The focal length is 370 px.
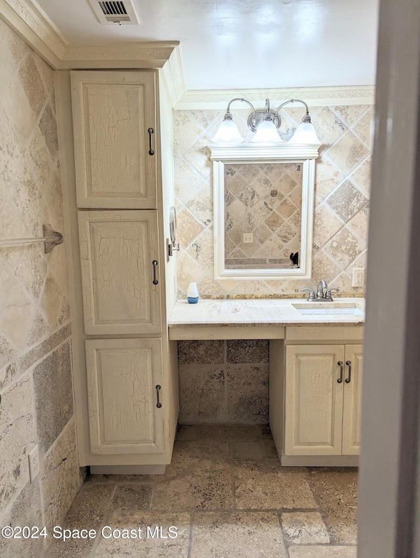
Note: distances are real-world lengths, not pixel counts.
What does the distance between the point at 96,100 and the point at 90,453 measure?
1829mm

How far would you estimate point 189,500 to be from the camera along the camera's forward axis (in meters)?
1.88

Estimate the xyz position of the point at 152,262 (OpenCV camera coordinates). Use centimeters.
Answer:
(-29, -8, 189)

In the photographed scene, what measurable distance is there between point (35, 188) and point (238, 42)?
44.9 inches

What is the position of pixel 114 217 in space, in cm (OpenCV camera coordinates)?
(-48, -31, 186)

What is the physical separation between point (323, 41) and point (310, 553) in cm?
229

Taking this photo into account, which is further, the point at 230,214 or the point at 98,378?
the point at 230,214

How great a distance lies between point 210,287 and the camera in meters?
2.57

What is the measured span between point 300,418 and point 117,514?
1055 mm

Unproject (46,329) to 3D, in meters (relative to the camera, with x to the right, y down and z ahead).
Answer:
(-0.73, 0.22, 1.65)

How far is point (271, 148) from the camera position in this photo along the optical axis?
2.40 metres

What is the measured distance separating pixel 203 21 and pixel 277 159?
1.04 meters

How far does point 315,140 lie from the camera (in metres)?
2.35

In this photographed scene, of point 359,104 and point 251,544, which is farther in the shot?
point 359,104

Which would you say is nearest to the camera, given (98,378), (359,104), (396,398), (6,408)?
(396,398)

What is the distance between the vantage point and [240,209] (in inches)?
98.3

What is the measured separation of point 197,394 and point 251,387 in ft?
1.25

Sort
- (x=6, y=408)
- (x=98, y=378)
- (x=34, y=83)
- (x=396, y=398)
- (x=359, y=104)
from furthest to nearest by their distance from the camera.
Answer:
(x=359, y=104)
(x=98, y=378)
(x=34, y=83)
(x=6, y=408)
(x=396, y=398)

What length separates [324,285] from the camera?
2.49 meters

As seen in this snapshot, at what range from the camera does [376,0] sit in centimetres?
143

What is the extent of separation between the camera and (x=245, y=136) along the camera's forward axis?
8.04 ft

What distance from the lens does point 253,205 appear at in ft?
8.16

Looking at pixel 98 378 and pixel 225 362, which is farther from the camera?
pixel 225 362
